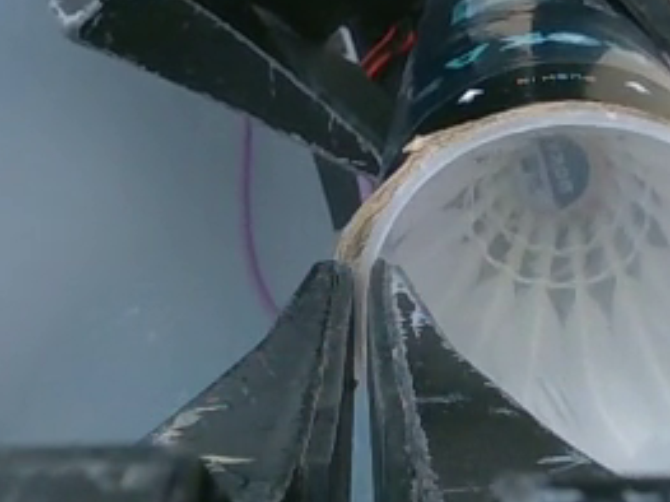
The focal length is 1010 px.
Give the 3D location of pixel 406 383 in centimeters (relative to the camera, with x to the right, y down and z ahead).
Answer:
(0.7, 1.2, 9.5)

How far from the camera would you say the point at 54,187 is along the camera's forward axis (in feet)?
2.33

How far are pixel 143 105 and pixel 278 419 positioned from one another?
607mm

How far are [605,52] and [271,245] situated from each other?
0.41 metres

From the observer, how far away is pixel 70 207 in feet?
2.28

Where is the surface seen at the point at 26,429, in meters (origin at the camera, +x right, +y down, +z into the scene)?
(-0.200, 0.115, 0.671)

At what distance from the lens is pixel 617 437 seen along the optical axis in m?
0.17

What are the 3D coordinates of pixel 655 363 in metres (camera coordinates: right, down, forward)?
(0.054, 0.019, 0.167)

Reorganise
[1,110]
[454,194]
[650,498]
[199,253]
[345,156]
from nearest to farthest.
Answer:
[650,498]
[454,194]
[345,156]
[199,253]
[1,110]

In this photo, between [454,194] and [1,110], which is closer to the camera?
[454,194]

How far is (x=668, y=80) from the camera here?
17.5 cm

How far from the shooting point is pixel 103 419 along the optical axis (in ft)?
2.06

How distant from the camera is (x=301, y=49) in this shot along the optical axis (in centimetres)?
23.3

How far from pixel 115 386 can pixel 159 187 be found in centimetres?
12.6

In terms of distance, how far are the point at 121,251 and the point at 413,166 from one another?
1.740 feet

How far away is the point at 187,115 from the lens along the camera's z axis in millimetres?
642

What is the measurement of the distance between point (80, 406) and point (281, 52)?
1.527 feet

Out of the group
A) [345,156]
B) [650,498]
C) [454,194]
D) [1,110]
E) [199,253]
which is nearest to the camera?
[650,498]

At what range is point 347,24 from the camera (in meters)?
0.26

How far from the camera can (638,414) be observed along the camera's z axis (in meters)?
0.17

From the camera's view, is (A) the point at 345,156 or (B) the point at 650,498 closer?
(B) the point at 650,498

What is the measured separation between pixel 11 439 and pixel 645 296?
0.58m
